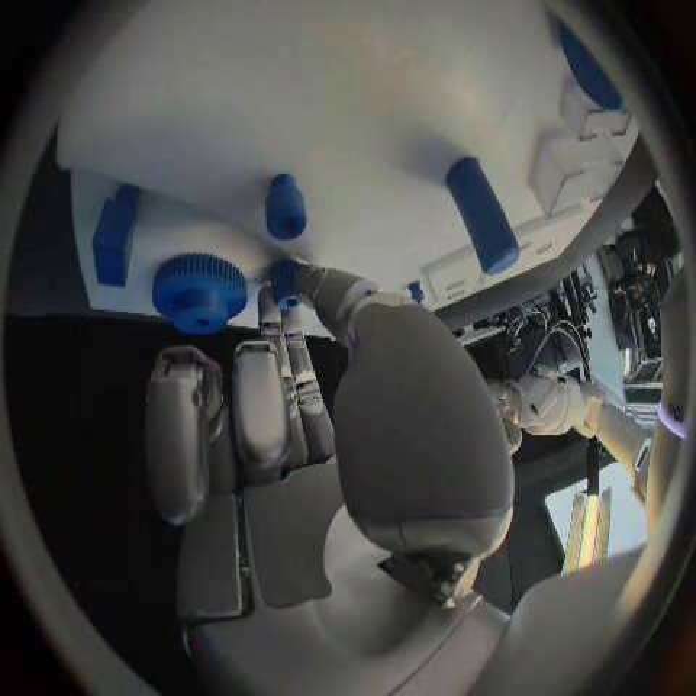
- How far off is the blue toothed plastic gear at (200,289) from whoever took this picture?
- It's about 89 millimetres away.
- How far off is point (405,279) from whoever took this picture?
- It's about 168 millimetres away.
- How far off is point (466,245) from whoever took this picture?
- It's about 130 millimetres away.
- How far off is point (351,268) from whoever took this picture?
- It's about 127 millimetres away.
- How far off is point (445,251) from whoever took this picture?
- It's about 132 millimetres away.
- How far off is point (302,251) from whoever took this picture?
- It's about 98 millimetres away.
